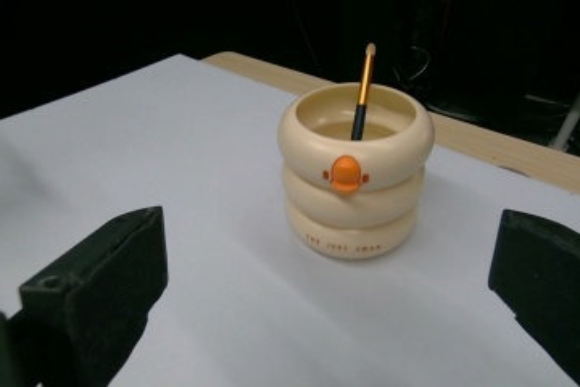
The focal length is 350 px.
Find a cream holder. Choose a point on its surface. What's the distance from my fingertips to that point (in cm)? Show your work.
Where the fingertips would meet: at (320, 213), depth ≈ 11.2 cm
Cream holder: at (353, 181), depth ≈ 20.0 cm
Forward = object depth − fingertip depth = 20.0 − 11.2 = 8.8 cm
Right of the fingertips ≈ 2.6 cm
Down from the fingertips ≈ -1.3 cm
Distance = √(forward² + right² + down²) = √(8.8² + 2.6² + (-1.3)²) = 9.3 cm
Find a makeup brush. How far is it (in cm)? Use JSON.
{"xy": [360, 110], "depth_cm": 24.0}
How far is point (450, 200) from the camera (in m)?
0.297
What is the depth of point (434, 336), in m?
0.210
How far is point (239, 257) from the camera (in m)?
0.268
